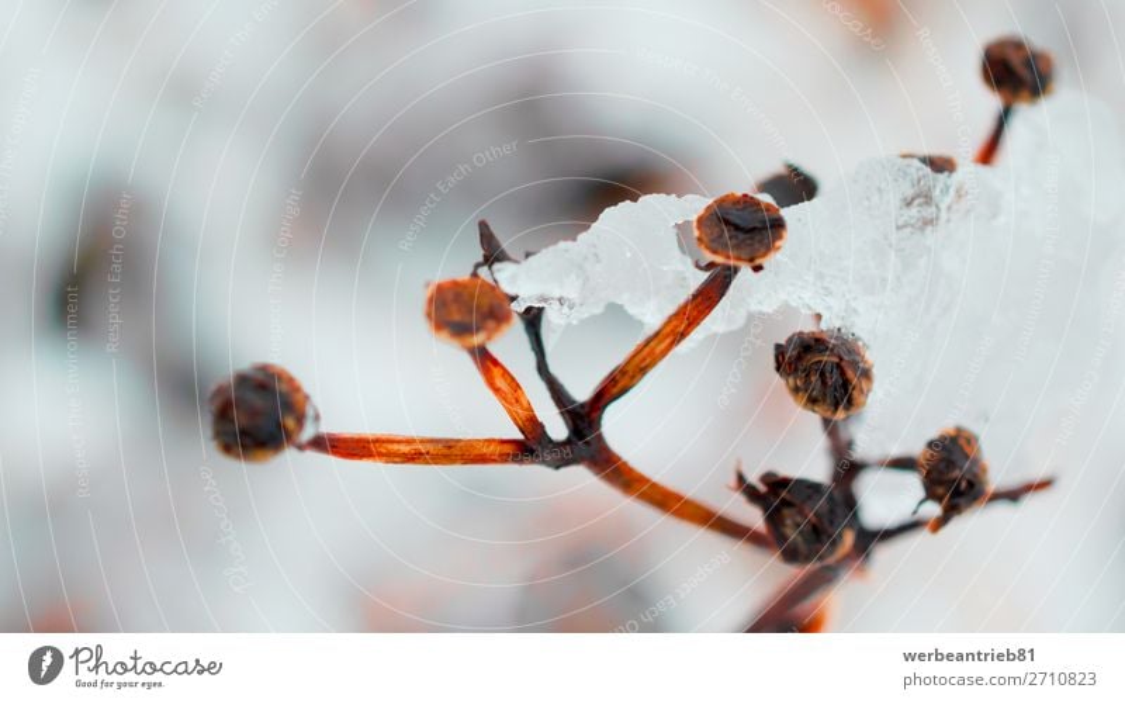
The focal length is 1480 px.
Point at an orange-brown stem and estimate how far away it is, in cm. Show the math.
Pixel: (422, 450)
Opposite edges: (301, 445), (540, 456)
Size in the image = √((540 − 301)² + (456 − 445)²) = 239 px
Real size ≈ 1.4 cm
Depth = focal length × real size / size in the image = 1480 × 1.4 / 239 = 8.7 cm
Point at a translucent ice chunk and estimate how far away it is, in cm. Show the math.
Pixel: (812, 272)
Opposite edges: (504, 284), (993, 213)
Size in the image = √((993 − 504)² + (284 − 213)²) = 494 px
Real size ≈ 3.6 cm
Depth = focal length × real size / size in the image = 1480 × 3.6 / 494 = 10.8 cm
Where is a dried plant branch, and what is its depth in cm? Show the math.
Pixel: (796, 360)
Opposite edges: (217, 434), (1049, 479)
Size in the image = √((1049 − 217)² + (479 − 434)²) = 833 px
Real size ≈ 5.2 cm
Depth = focal length × real size / size in the image = 1480 × 5.2 / 833 = 9.2 cm
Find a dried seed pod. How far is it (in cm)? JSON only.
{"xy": [803, 518], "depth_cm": 9.6}
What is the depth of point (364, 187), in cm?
12.9
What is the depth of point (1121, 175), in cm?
12.5
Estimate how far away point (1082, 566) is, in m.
0.132
